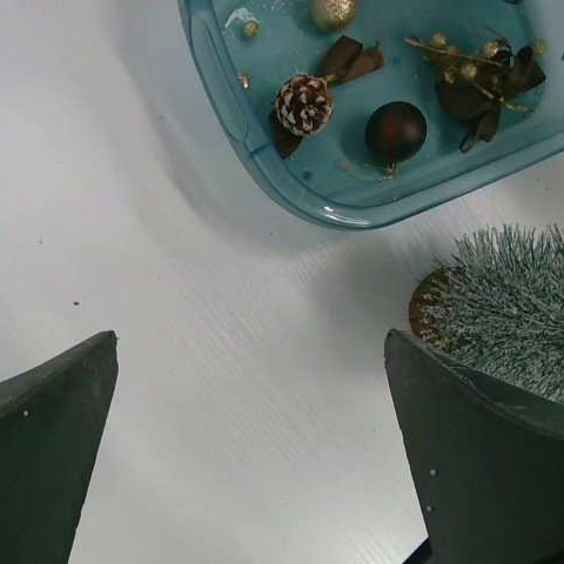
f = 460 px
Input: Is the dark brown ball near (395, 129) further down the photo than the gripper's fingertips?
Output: No.
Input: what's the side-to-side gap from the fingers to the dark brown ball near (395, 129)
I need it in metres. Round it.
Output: Right: 0.11 m.
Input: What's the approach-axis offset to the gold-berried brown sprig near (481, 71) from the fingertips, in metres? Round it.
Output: 0.30 m.
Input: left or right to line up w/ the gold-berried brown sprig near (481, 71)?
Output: Right.
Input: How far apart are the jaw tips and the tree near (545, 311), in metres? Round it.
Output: 0.21 m.
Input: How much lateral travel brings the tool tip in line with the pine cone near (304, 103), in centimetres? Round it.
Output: Right: 4 cm.
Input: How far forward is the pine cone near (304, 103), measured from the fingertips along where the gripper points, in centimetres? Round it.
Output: 24 cm.
